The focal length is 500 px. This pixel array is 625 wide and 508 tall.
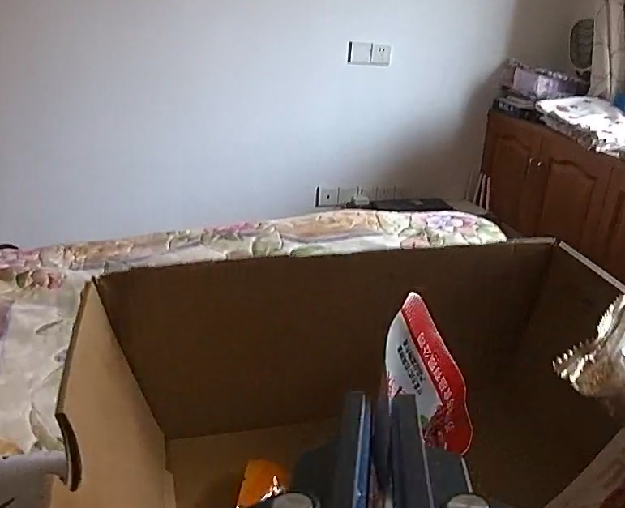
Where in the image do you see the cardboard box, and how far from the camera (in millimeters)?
(309, 325), 294 millimeters

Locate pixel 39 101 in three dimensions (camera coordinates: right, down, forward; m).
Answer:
(-1.027, -0.563, 1.590)

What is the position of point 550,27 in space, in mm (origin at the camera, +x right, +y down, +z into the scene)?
(1045, -1063, 1926)

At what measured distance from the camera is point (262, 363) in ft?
0.974

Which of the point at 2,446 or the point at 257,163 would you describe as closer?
the point at 2,446

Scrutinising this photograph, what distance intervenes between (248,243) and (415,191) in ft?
3.887

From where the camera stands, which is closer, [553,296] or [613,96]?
[553,296]

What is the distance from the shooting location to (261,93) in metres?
1.812

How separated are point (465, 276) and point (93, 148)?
1750 millimetres

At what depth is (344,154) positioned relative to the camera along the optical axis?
2000 millimetres

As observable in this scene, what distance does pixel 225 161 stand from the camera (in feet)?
6.214

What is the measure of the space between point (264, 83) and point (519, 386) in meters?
1.662

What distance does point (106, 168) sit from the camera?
1778 mm

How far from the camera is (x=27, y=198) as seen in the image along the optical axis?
172.6cm

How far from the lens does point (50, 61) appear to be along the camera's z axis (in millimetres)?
1538

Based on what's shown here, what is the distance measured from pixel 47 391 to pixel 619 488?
739 millimetres

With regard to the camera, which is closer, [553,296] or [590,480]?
[590,480]

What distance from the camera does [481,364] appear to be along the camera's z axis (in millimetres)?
346
